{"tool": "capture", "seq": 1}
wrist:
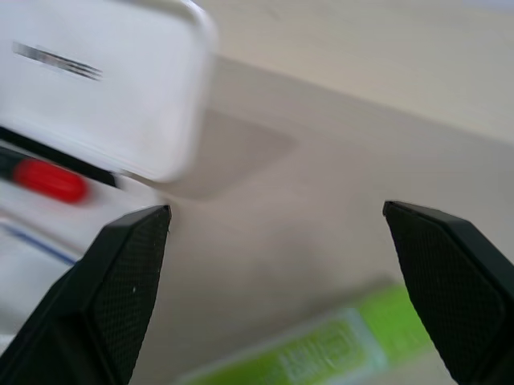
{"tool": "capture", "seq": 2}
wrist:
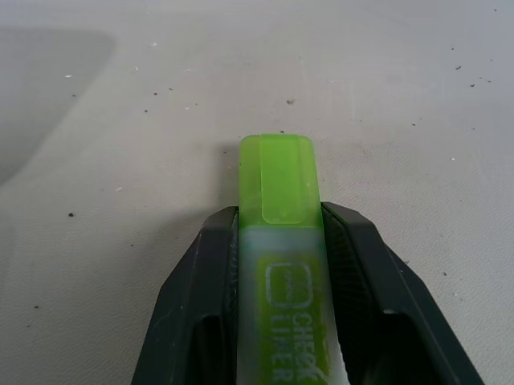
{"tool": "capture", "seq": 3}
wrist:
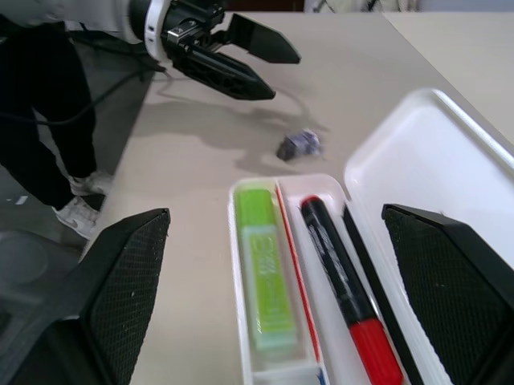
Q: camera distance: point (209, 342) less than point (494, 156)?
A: No
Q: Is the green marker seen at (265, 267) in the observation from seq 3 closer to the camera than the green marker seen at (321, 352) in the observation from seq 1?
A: No
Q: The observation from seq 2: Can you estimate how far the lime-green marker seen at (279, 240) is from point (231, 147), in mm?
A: 49
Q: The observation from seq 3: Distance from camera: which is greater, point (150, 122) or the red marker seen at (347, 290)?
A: point (150, 122)
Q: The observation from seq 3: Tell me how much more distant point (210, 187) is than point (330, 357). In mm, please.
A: 89
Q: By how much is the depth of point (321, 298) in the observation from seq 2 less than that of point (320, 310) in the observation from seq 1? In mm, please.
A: 60
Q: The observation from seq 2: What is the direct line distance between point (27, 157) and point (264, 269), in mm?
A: 91
